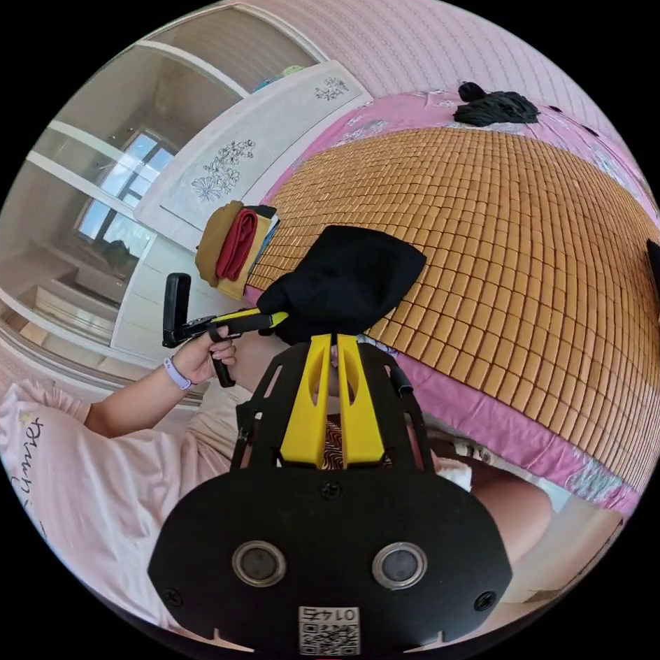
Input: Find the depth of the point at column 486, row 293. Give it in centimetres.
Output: Somewhere near 27.3 cm.
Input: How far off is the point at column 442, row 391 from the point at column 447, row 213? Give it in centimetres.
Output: That's roughly 39.8 cm.
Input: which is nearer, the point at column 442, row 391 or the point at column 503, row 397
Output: The point at column 503, row 397 is in front.
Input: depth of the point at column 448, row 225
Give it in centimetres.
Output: 35.5 cm from the camera.
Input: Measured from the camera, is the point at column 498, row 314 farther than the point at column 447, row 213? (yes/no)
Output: no
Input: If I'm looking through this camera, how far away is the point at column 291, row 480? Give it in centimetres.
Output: Approximately 4.5 cm.
